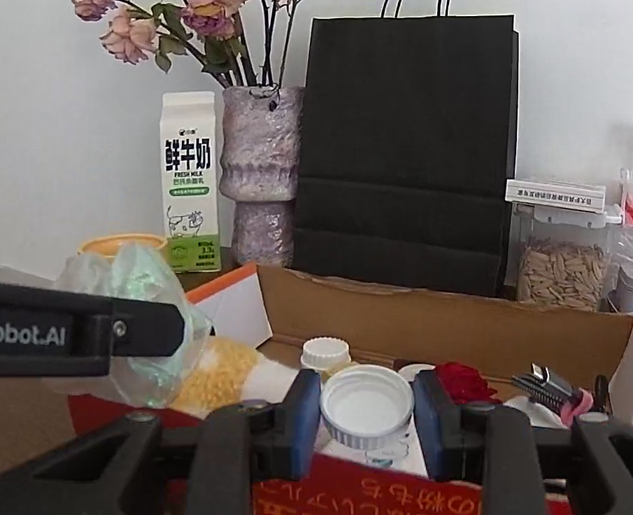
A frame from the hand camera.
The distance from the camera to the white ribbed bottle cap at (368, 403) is 13.0 cm.
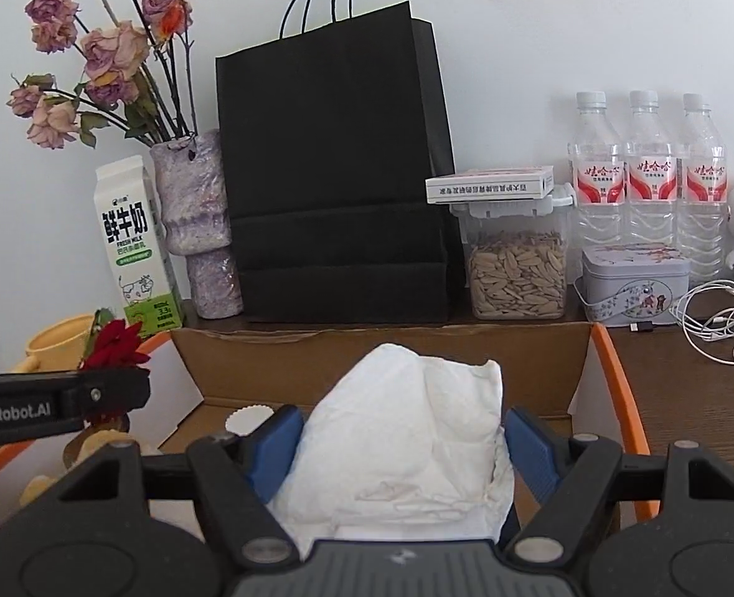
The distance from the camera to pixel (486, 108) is 49.4 cm.
